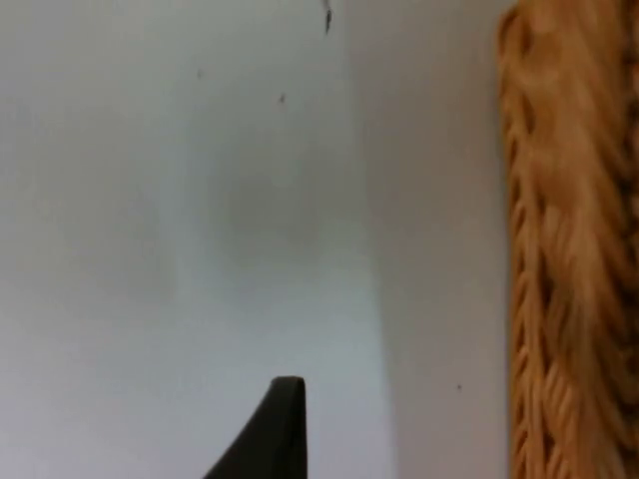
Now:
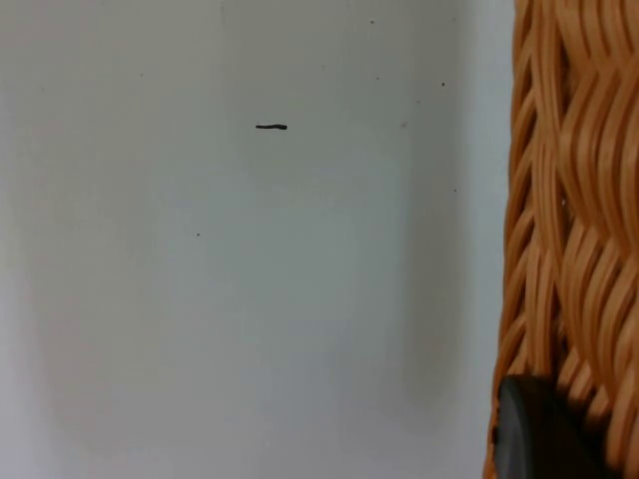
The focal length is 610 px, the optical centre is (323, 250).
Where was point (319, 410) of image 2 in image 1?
out of view
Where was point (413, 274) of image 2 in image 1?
out of view
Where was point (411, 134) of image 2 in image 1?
out of view
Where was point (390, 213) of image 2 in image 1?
out of view
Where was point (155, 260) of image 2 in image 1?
[405, 432]
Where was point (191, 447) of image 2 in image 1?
out of view
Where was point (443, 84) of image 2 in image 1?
out of view
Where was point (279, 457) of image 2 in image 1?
out of view
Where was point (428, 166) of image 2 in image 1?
out of view
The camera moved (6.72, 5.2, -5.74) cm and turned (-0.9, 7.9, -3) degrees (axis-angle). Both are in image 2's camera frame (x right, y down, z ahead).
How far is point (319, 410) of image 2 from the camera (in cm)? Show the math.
Match in image 1: out of view, so can't triangulate
Depth: about 31.3 cm
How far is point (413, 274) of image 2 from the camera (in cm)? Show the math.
Match in image 1: out of view, so can't triangulate
Depth: about 32.0 cm
